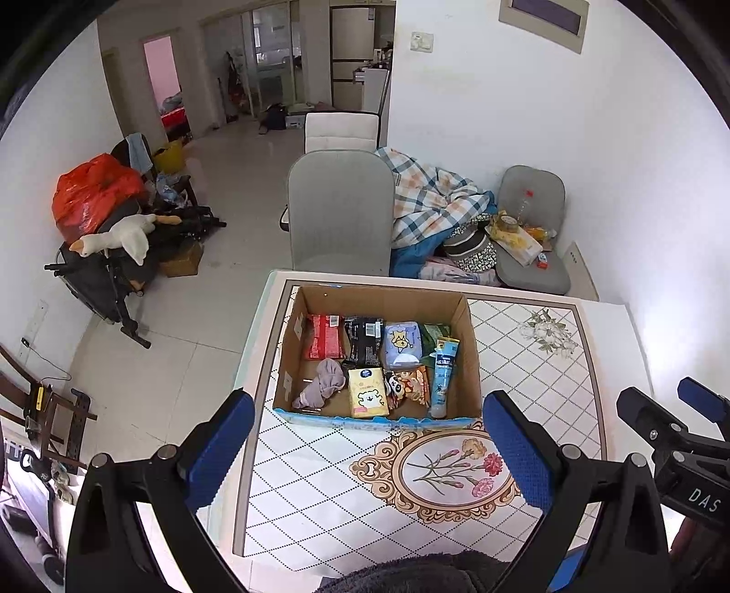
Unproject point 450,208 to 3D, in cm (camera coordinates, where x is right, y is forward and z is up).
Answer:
(34.3, 106.3, 42.0)

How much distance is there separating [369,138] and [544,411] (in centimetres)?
136.1

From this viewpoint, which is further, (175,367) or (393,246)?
(175,367)

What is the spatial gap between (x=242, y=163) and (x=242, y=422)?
3.174m

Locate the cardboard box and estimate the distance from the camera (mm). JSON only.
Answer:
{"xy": [470, 361], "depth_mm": 470}

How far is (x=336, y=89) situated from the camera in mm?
2855

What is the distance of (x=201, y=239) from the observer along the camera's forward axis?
5.883 feet

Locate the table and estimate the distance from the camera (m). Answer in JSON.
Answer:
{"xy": [539, 365], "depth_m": 0.557}

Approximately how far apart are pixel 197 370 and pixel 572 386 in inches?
62.07

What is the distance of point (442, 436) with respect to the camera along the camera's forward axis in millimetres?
478

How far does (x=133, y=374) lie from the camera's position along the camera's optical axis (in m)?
1.198

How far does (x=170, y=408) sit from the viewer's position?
1125 millimetres

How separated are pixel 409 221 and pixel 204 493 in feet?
3.575

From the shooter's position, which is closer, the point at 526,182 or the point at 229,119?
the point at 526,182

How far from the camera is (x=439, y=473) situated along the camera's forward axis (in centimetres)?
43.9

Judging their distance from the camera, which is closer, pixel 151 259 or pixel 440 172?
pixel 440 172

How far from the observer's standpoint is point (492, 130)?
946 mm

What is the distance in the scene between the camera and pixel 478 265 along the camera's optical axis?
1170mm

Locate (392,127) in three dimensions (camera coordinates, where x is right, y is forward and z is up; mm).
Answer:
(112, 1040, 810)
